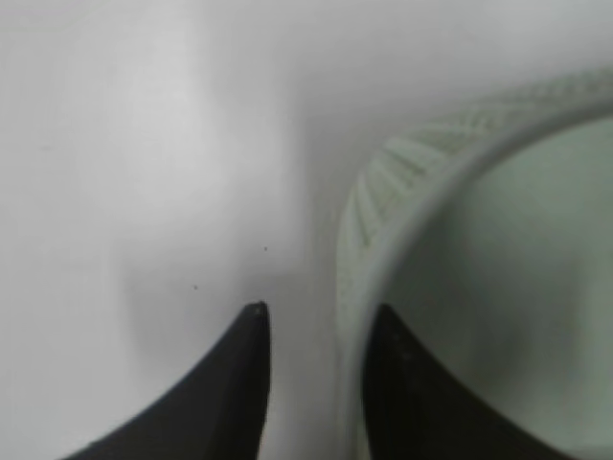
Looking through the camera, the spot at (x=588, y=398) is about 15.6 centimeters away.
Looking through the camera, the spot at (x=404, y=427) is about 7.8 centimeters away.
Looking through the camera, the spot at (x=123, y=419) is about 16.0 centimeters away.
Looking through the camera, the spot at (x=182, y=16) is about 12.8 centimeters away.
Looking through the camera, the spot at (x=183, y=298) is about 14.9 centimeters away.
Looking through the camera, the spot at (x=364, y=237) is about 14.7 centimeters away.
